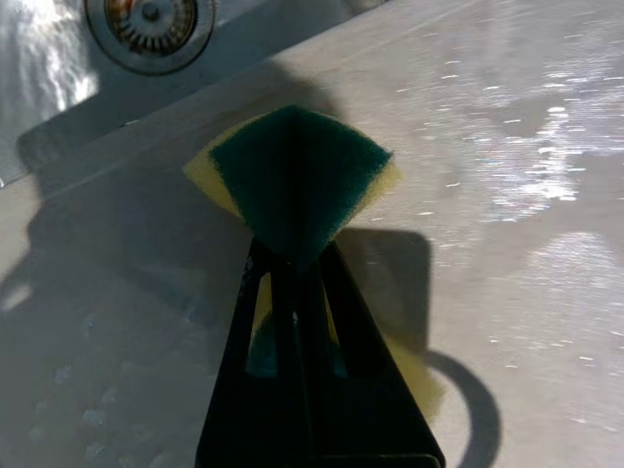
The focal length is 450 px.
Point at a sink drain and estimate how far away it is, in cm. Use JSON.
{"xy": [151, 32], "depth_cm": 43.9}
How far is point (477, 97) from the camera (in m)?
0.126
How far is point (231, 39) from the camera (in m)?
0.452
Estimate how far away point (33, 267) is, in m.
0.129
